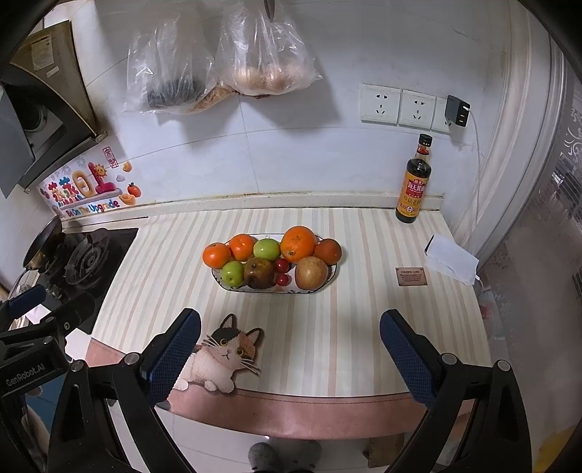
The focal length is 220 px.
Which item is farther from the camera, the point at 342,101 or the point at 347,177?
the point at 347,177

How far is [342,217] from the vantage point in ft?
1.94

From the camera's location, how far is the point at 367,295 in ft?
1.44

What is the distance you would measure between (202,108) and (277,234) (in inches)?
13.40

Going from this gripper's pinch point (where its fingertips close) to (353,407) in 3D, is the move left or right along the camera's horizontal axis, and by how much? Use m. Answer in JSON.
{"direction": "right", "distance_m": 0.108}

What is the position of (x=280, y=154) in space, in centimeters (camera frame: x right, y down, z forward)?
(-2.1, -22.8, 52.1)

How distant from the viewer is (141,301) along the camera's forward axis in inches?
18.61

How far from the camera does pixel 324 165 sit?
21.05 inches

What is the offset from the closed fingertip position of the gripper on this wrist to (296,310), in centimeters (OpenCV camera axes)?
(1.3, 8.9, 30.8)

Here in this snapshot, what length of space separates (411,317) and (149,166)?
0.79 metres

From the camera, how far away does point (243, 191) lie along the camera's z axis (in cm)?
61.9

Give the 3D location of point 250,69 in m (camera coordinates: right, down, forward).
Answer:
(-0.063, -0.285, 0.273)

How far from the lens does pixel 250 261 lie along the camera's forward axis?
17.21 inches

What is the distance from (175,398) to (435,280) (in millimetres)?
614

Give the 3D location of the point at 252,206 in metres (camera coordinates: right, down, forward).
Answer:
(-0.107, -0.119, 0.642)

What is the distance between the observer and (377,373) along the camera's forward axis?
0.34 metres

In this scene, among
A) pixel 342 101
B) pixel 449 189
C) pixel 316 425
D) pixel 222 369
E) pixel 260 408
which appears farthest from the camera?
pixel 449 189

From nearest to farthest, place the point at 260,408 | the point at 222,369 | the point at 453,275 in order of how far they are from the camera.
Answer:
the point at 260,408 < the point at 222,369 < the point at 453,275

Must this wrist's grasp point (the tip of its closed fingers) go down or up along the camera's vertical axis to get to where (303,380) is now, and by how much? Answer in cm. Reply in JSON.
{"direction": "down", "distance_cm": 19.7}

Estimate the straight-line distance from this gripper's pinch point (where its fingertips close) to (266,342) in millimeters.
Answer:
309

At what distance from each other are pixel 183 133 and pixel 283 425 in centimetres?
67.0

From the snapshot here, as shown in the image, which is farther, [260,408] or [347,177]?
[347,177]

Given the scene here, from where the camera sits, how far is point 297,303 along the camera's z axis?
447 mm

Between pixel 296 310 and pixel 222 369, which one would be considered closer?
pixel 222 369

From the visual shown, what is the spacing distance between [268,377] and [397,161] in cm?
56.6

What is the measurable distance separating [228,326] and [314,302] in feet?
0.60

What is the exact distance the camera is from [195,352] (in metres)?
0.39
